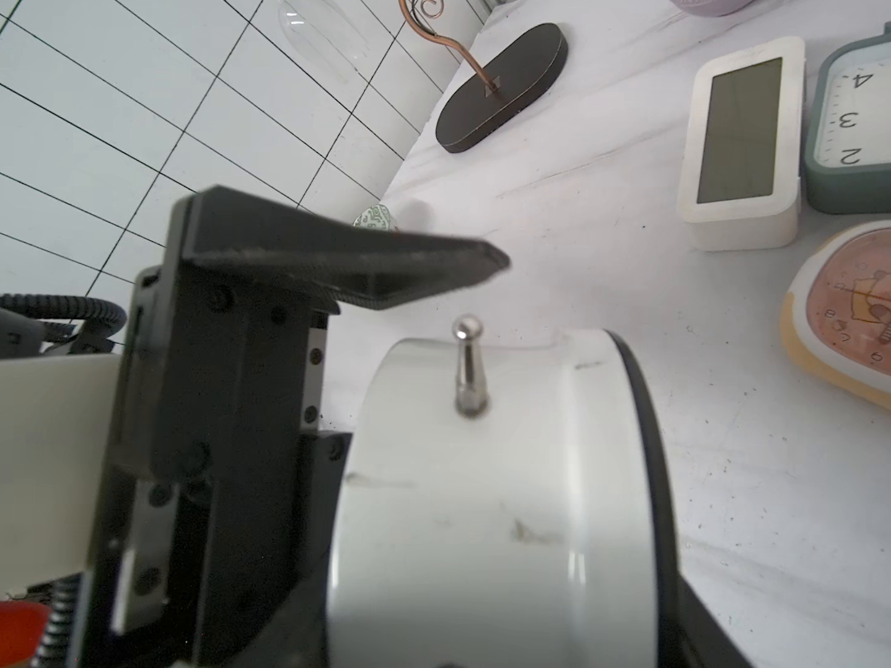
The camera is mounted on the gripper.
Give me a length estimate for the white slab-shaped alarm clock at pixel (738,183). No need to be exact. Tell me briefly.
144 mm end to end.
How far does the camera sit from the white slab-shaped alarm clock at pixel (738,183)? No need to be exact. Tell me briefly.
Depth: 281 mm.
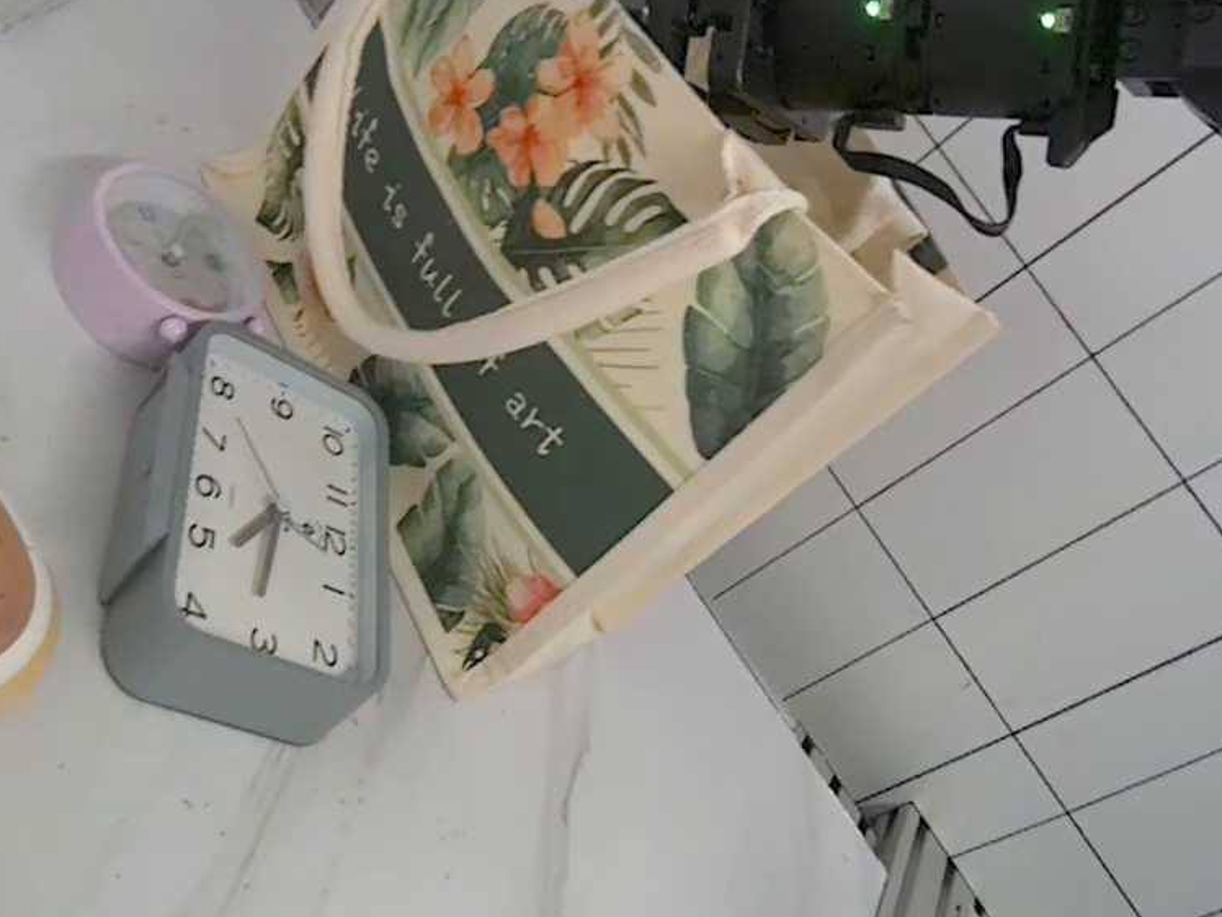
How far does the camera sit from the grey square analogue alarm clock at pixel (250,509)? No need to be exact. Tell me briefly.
Depth: 425 mm.
